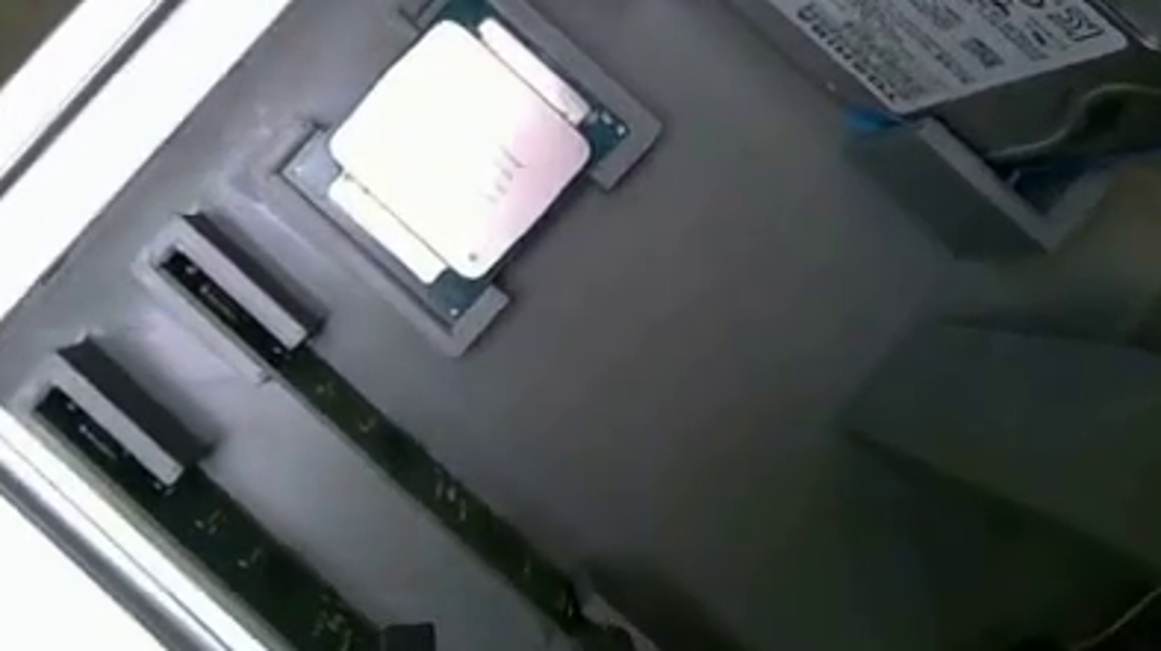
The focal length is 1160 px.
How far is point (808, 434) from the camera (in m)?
0.246
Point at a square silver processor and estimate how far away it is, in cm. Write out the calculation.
Location: (455, 142)
Endpoints: (377, 82), (527, 232)
Span in the image = √((527 − 377)² + (232 − 82)²) = 212 px
Physical span ≈ 4.3 cm
Depth = focal length × physical span ÷ span in the image = 1160 × 4.3 ÷ 212 = 23.5 cm
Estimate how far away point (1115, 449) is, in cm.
15.0
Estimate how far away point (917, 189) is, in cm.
23.1
